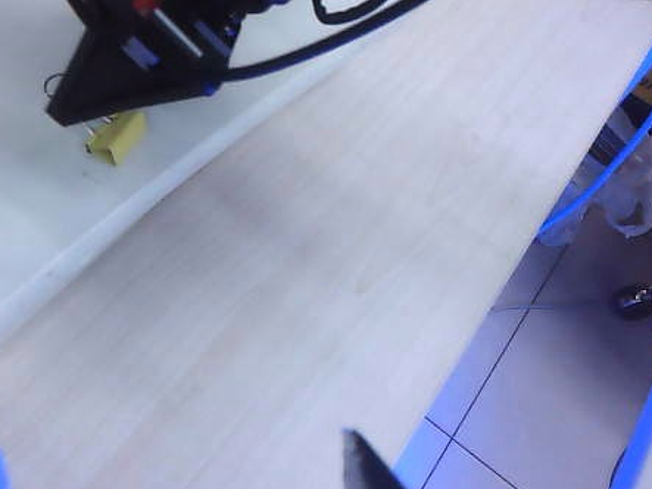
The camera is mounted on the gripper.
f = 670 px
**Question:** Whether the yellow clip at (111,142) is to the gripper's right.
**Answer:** No.

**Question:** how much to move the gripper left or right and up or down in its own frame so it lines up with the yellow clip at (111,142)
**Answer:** You'd move 1.9 inches left and 1.8 inches down.

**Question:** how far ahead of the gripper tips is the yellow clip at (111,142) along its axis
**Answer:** The yellow clip at (111,142): 7.9 inches.

